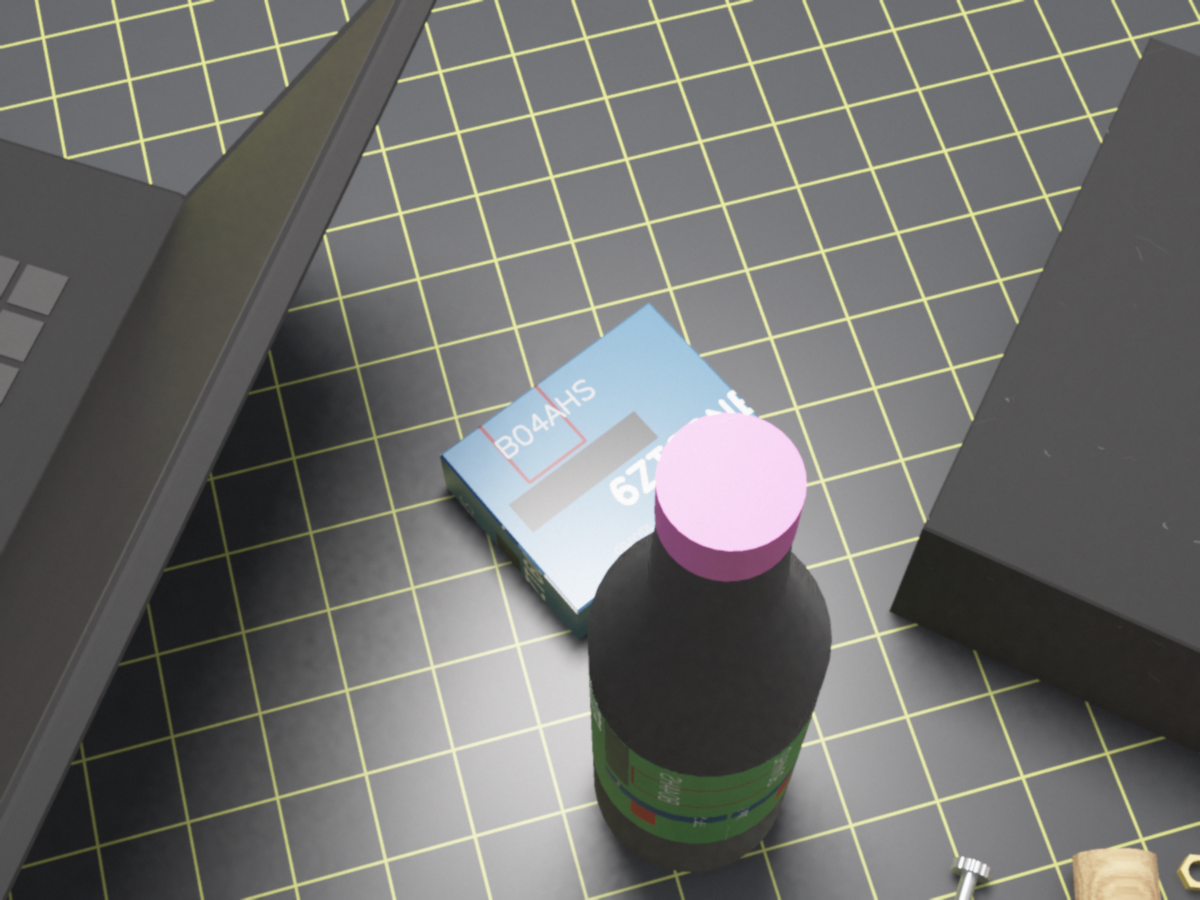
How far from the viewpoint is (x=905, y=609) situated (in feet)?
1.927

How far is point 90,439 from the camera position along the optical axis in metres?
0.540

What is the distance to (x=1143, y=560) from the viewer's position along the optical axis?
1.721 ft

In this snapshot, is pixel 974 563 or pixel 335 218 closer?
pixel 974 563

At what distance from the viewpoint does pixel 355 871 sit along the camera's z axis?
56.2cm

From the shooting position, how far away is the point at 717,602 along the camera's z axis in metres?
0.385

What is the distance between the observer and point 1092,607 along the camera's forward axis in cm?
52.2

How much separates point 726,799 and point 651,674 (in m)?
0.073

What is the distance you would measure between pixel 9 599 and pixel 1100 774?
13.15 inches

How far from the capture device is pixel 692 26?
694mm

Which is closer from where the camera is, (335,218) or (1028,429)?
(1028,429)

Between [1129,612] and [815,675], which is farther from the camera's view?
[1129,612]

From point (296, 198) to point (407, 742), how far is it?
207 mm

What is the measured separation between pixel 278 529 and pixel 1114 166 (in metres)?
0.296

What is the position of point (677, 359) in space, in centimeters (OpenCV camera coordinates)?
(2.6, -3.0, 60.5)

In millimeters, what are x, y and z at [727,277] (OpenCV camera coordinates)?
(45, -61, 649)

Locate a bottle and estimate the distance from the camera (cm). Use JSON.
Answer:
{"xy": [707, 651], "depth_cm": 40.8}

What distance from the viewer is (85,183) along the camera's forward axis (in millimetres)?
653
